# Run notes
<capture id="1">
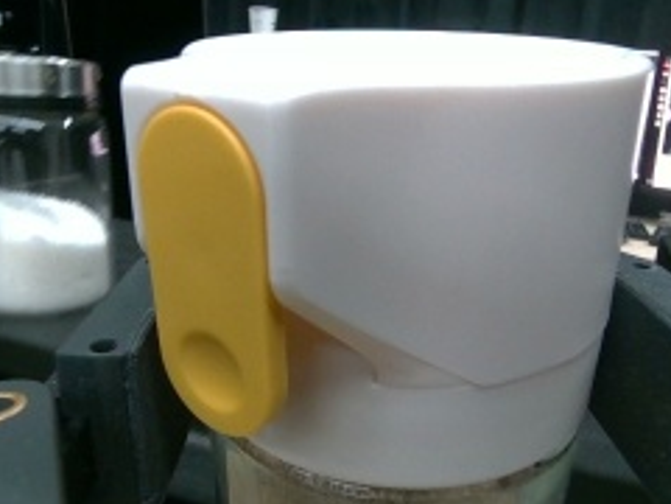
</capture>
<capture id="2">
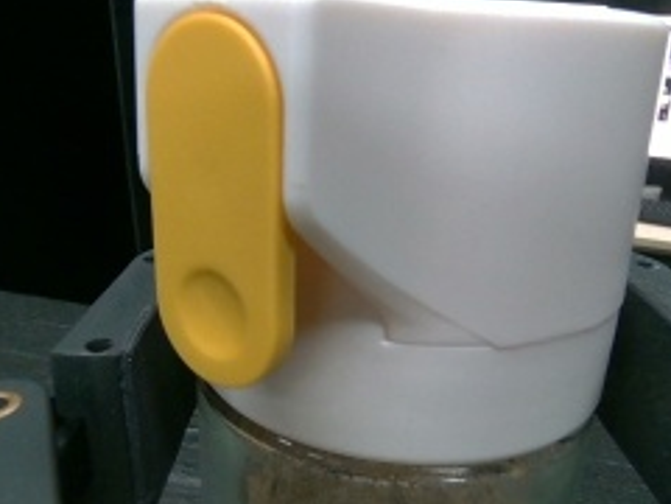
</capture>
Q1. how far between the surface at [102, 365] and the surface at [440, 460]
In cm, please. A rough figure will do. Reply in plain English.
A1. ~4cm

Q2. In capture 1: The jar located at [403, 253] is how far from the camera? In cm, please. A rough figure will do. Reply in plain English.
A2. Depth: 6cm.

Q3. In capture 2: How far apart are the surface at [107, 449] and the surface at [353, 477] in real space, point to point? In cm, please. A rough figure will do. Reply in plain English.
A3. I'd say 3cm.

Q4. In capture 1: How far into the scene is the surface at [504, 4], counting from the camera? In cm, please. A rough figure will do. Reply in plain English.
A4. The camera is 207cm from the surface at [504, 4].

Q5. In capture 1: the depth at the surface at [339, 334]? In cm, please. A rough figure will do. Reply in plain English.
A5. Somewhere near 6cm.

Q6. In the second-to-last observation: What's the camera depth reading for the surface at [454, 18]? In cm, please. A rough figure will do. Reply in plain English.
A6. Somewhere near 215cm.

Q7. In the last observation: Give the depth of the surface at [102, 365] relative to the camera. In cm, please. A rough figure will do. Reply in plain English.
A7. The camera is 7cm from the surface at [102, 365].

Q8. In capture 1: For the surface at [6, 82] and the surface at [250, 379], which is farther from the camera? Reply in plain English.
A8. The surface at [6, 82] is the farther one.

